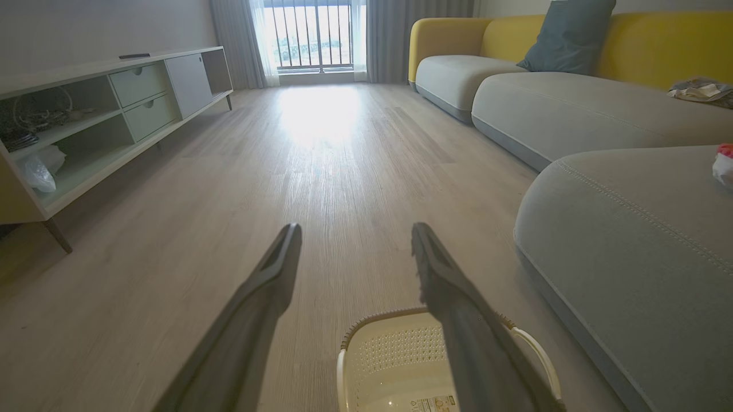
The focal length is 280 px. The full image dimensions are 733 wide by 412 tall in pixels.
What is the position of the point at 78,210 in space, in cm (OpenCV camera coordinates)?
(-114.1, 5.8, 106.7)

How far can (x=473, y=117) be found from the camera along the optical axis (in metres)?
1.622

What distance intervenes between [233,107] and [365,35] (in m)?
1.686

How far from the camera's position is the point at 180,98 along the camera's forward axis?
146.3 cm

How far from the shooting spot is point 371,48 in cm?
314.7

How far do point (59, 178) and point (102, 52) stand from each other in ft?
2.919

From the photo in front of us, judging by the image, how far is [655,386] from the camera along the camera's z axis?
36.2 centimetres

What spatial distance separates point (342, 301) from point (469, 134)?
4.466 feet

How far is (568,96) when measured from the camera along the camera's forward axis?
3.380ft

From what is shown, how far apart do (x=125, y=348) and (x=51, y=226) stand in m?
0.527

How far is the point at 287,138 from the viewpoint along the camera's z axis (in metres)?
1.705

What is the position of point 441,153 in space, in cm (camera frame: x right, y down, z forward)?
(39.5, -22.2, 144.5)

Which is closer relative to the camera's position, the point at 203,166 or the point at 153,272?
the point at 153,272

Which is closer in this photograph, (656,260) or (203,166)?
(656,260)

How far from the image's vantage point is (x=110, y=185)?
4.084ft

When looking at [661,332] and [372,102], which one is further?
[372,102]

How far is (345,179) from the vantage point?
1.234 m

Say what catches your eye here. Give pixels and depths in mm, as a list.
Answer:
- yellow-backed sofa [580,100]: 974 mm
- basket [395,355]: 521 mm
- long low TV cabinet [86,115]: 1001 mm
